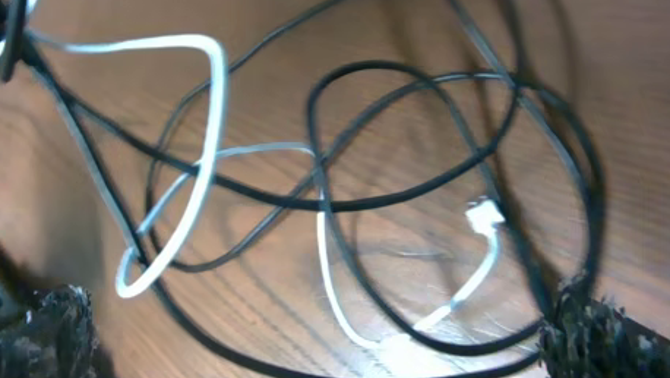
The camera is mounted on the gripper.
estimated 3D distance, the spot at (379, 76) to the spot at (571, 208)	136 mm
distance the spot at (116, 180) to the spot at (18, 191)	193 mm
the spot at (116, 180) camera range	431 mm
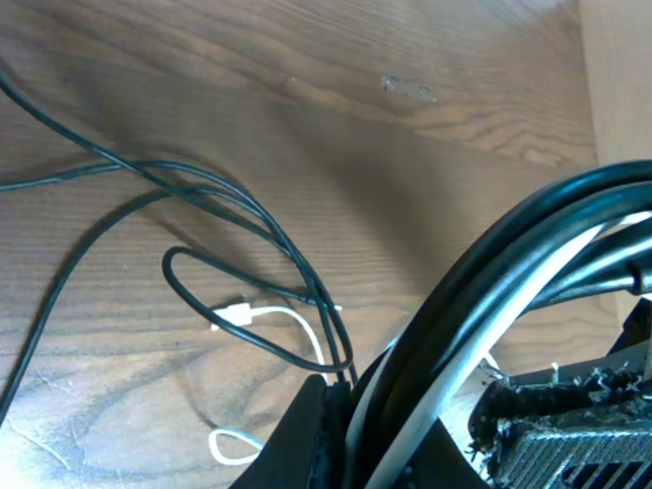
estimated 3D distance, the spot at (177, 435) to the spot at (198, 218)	138 mm
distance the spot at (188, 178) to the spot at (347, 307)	161 mm
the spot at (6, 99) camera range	245 mm
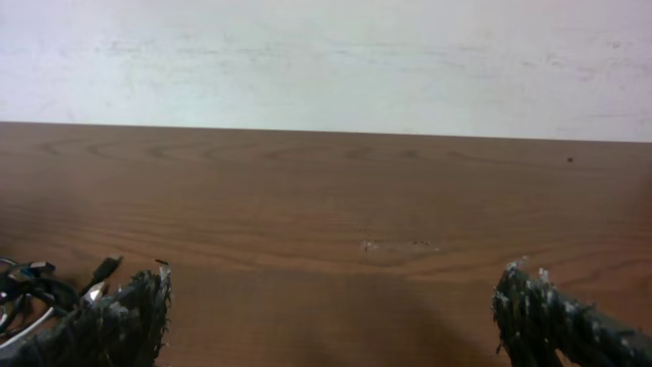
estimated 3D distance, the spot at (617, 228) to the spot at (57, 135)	875 mm
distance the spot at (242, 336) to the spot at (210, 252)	111 mm
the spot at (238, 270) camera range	326 mm
